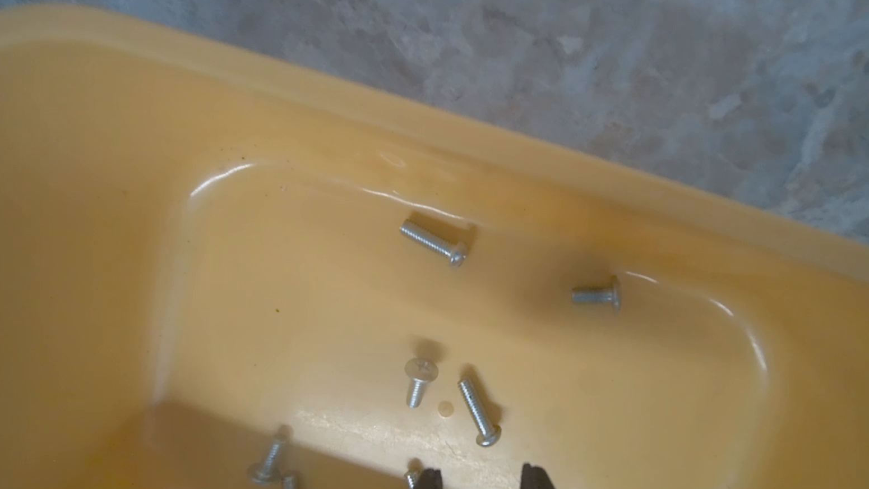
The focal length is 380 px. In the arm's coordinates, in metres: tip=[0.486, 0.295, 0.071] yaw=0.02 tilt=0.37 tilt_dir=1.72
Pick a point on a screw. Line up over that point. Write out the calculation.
Screw: pixel (488, 437)
Spot straight below the gripper: (489, 406)
Gap right in the picture ≈ 0.000 m
Gap up in the picture ≈ -0.011 m
Picture right, in the arm's axes = (cos(yaw), sin(yaw)) = (cos(0.02), sin(0.02)) = (1.000, 0.020)
Picture up, in the arm's axes = (-sin(yaw), cos(yaw)) = (-0.020, 1.000)
Move = gap right · picture right + gap up · picture up = 0.000 · (1.000, 0.020) + (-0.011) · (-0.020, 1.000) = (0.000, -0.011) m
Target = tip + move = (0.486, 0.295) + (0.000, -0.011) = (0.486, 0.284) m
Length of the move = √(0.000² + (-0.011)²) = 0.011 m
Already lined up (within 0.02 m)? 0.011 < 0.02, so yes
